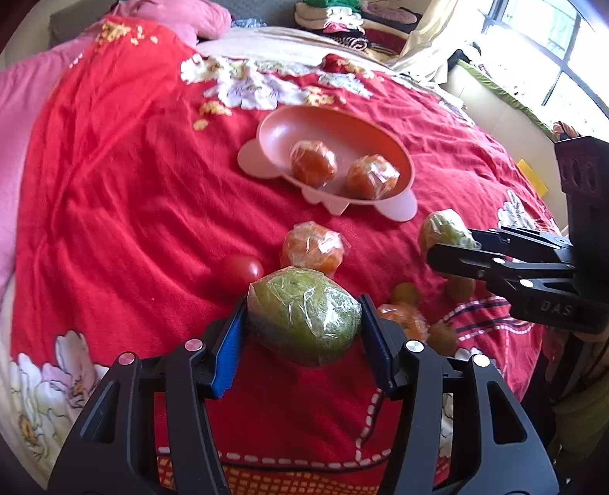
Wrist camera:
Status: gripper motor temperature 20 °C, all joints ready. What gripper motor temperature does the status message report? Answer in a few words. 20 °C
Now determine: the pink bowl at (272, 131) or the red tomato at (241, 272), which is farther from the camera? The pink bowl.
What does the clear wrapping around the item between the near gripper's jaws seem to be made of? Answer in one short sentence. It seems to be made of thin, clear plastic film.
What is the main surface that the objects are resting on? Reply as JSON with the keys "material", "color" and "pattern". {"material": "fabric", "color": "red", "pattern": "floral"}
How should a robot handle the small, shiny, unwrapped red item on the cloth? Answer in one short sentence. Grip it gently around its sides so that it isn't squashed and doesn't roll away.
